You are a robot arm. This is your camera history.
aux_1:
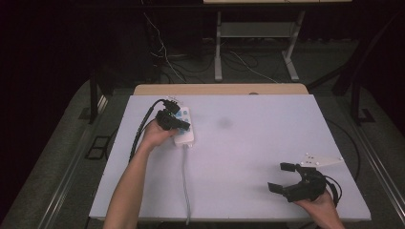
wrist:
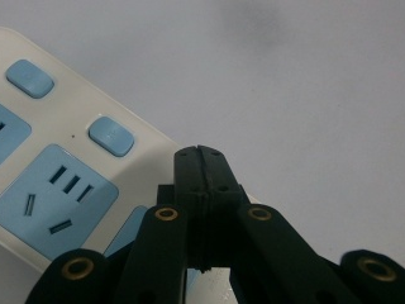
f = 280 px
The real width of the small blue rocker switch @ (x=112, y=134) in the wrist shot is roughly 1.2 centimeters.
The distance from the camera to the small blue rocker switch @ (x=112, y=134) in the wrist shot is 11.4 centimeters.
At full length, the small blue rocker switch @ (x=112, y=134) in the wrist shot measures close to 1.8 centimeters.
